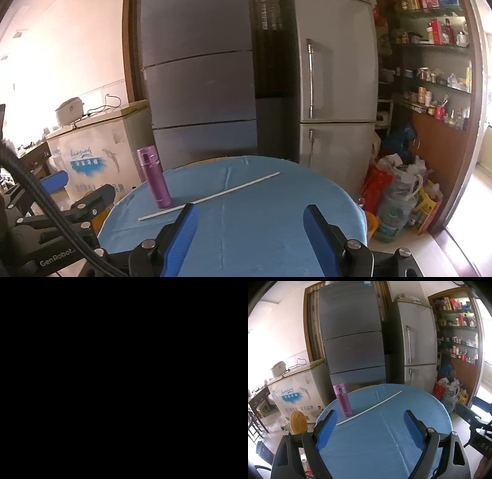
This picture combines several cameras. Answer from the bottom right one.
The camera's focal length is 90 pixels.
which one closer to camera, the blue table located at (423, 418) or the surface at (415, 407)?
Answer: blue table located at (423, 418)
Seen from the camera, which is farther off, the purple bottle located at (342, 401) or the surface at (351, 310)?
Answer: surface at (351, 310)
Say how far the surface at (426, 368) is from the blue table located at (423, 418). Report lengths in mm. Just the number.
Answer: 788
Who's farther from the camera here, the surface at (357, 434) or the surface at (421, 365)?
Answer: surface at (421, 365)
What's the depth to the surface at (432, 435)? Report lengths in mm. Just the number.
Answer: 62
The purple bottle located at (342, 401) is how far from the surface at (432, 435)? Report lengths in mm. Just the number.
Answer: 500
